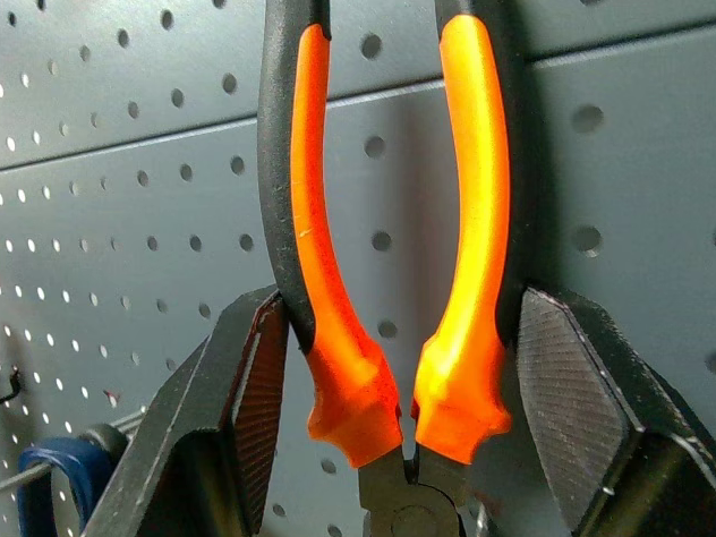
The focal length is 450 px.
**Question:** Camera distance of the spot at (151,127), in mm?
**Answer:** Approx. 152 mm

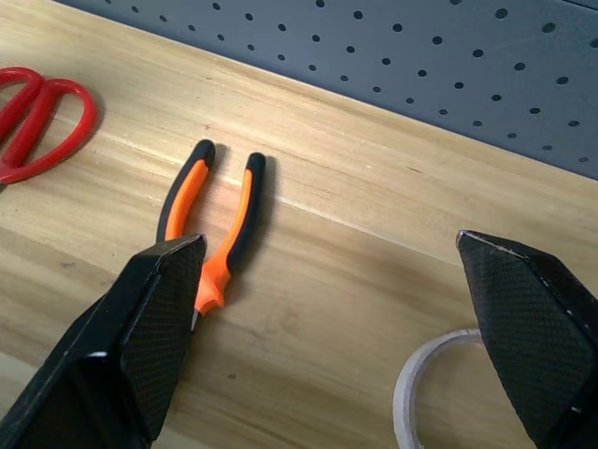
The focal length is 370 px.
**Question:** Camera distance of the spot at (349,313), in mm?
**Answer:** Approx. 205 mm

